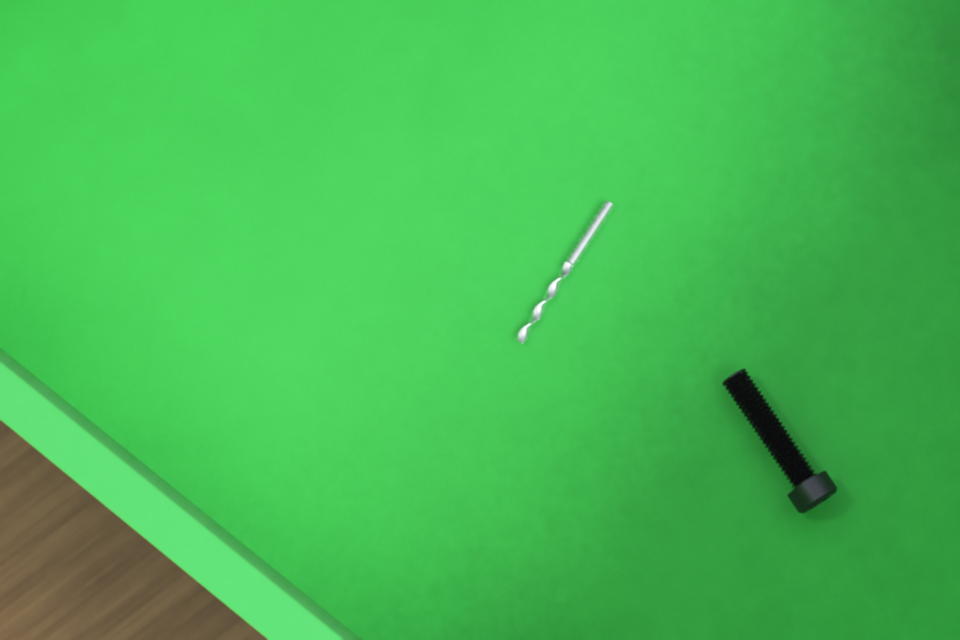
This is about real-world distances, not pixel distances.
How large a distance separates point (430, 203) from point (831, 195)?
116 mm

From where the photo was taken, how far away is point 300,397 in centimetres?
43.8

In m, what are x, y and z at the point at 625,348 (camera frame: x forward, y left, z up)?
(0.438, -0.041, -0.008)

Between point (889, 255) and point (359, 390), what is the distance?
0.16 metres

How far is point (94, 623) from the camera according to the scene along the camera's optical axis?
0.43 meters

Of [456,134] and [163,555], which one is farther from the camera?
[456,134]

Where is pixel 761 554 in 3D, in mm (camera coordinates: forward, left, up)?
(419, -76, -64)

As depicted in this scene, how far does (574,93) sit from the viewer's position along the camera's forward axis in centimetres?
46.1

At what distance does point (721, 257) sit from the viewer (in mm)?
444

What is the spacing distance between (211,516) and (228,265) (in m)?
0.07

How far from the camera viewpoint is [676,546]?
0.42m

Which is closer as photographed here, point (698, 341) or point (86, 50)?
point (698, 341)

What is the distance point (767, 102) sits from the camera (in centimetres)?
45.7

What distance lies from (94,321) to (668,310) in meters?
0.17

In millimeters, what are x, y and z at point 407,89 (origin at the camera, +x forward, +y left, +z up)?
(464, 22, 69)

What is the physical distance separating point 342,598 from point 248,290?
0.09 m

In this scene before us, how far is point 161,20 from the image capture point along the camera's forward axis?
47.5 centimetres

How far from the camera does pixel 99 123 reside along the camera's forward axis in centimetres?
46.6

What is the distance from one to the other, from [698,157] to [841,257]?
51 mm

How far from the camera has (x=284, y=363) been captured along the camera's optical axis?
0.44 meters
